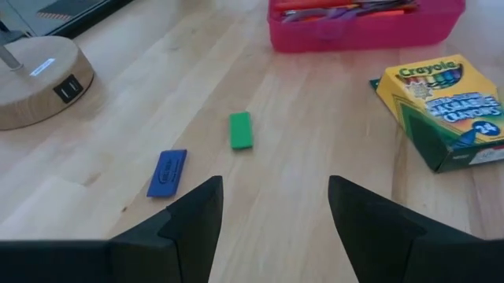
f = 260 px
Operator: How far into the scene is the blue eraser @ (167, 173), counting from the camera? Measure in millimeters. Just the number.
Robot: 209
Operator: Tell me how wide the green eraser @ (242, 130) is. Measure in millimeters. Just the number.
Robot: 20
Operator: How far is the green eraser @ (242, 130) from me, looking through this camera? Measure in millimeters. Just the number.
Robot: 232
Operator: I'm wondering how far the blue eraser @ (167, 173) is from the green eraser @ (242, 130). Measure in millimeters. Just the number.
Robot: 74
